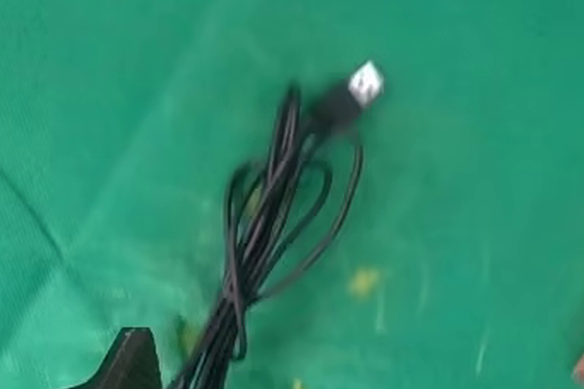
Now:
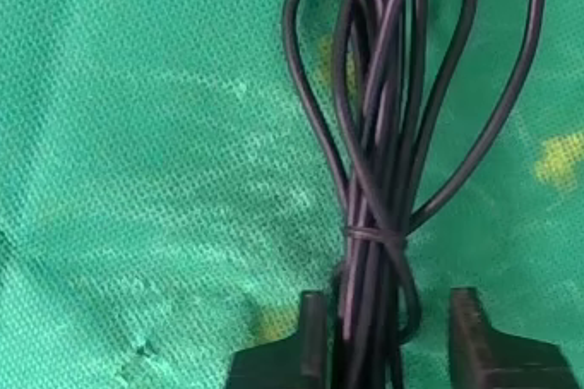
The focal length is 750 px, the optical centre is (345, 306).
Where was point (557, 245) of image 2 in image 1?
[352, 328]
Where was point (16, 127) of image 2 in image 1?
[84, 200]
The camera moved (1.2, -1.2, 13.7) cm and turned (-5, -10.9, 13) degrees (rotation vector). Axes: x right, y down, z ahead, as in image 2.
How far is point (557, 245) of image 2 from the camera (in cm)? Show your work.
Match in image 1: (352, 328)
Lens distortion: small
Corrected for the turn = (352, 328) rotated by (5, 10.9, -13) degrees = (493, 244)
Parallax in x = 493 - 557 = -64 px
Pixels from centre = 493 - 345 = 148 px
Depth = (focal length * move right - pixels from centre * move ahead) / parallax = (750 * 1.2 - 148 * 13.7) / (-64) = (900 - 2027.6) / (-64) = -1127.6 / (-64) = 17.6 cm
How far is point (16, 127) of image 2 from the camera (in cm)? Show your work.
Match in image 1: (84, 200)
Lens distortion: small
Corrected for the turn = (84, 200) rotated by (5, 10.9, -13) degrees = (209, 183)
Parallax in x = 209 - 16 = 193 px
Pixels from centre = 209 - 345 = -136 px
Depth = (focal length * move right - pixels from centre * move ahead) / parallax = (750 * 1.2 - (-136) * 13.7) / 193 = (900 - (-1863.2)) / 193 = 2763.2 / 193 = 14.3 cm
